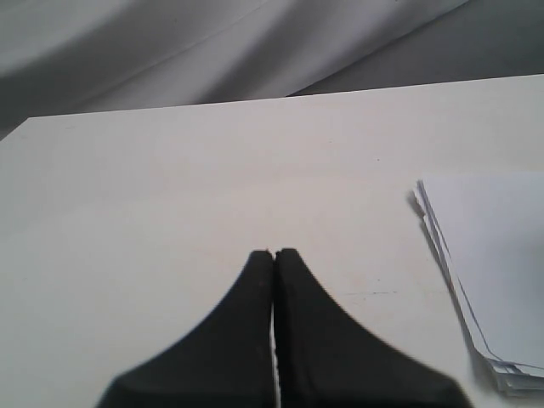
Operator: Is it the surface at (255, 360) or the paper at (493, 256) that's farther from the camera?
Robot: The paper at (493, 256)
Operator: How far does the surface at (341, 59) lie from the point of view of this shot?
Robot: 85.9 cm
Operator: At what distance from the camera does the surface at (173, 321) appear?
Robot: 32.5 cm
Operator: How far off is the surface at (256, 345) from whoever took this picture?
Robot: 6.8 cm
Operator: Distance of the surface at (256, 345) relative to the paper at (493, 256)?
Robot: 32.5 cm
Operator: How much farther from the viewer is the surface at (22, 135) than the surface at (503, 292)?
Robot: 33.3 cm
Operator: Need depth of the surface at (191, 219) from the camera.
Robot: 42.8 cm
